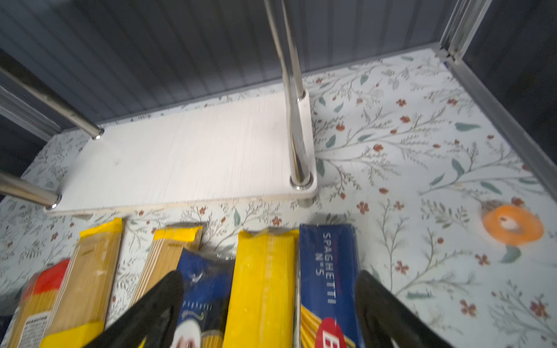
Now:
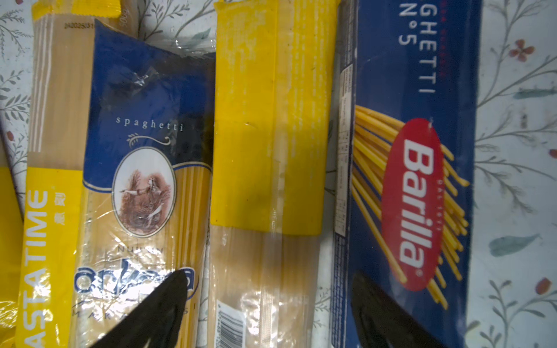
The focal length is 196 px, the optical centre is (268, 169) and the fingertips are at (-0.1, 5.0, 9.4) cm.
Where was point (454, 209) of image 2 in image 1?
out of view
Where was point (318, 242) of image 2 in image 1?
out of view
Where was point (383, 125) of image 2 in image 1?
[312, 320]
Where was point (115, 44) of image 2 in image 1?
[189, 260]
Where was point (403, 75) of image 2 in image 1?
[319, 292]
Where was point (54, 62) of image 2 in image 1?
[157, 263]
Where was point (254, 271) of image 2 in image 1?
out of view
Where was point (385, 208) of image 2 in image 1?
out of view
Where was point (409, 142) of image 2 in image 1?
[325, 333]
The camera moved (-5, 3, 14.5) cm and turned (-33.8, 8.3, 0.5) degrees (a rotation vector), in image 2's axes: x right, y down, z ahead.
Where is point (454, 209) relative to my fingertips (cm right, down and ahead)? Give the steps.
In image 1: out of view, so can't triangulate
Depth ≈ 10.5 cm
Right of the camera = (x - centre x) × depth / focal length = (454 - 268) × 10.5 / 196 = 10.0 cm
Down from the camera = (y - centre y) × depth / focal length = (209 - 169) × 10.5 / 196 = 2.1 cm
Offset = (right, down, depth) - fingertips = (10.0, 2.1, 10.5) - (-0.1, 5.0, 9.4) = (10.1, -2.9, 1.1) cm
If I closed now, would that point be between the fingertips? no
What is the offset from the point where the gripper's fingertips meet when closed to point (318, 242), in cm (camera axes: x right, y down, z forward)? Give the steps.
In image 1: out of view, so can't triangulate
Depth ≈ 12.9 cm
Right of the camera ≈ 3.3 cm
Down from the camera ≈ 4.5 cm
Offset = (right, down, depth) - fingertips = (3.3, 4.5, 12.9) - (-0.1, 5.0, 9.4) = (3.4, -0.5, 3.5) cm
If I closed now, would that point be between the fingertips? no
